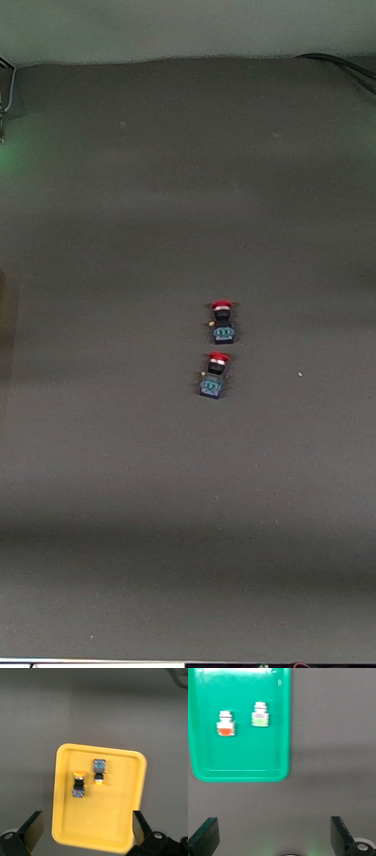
Tell me which of the point at (279, 782) and the point at (231, 669) sits nearer to the lens. The point at (231, 669) sits closer.
Tell me which of the point at (251, 825) and the point at (370, 698) sits nearer to the lens. The point at (370, 698) sits closer.
Tell me which of the point at (285, 691) and the green tray at (241, 755) sits nearer to the lens. The point at (285, 691) sits closer.
What's the depth of the point at (244, 704) in this frame? I need it in cm. It's 50.7 centimeters away.
Determine the distance from the point at (244, 704) to the green tray at (241, 755). I need it in cm. The distance is about 14.0 centimeters.
Tell me how far it is between the point at (231, 669) and the point at (365, 688). I need it in cm. Straight line: 35.1 centimeters.
How far off is the point at (279, 782) from the point at (285, 691)? I need it in cm. The distance is about 25.9 centimeters.
From where this photo was taken, how far away is the point at (365, 688)? I need it in cm. Roughly 49.6 centimeters from the viewpoint.
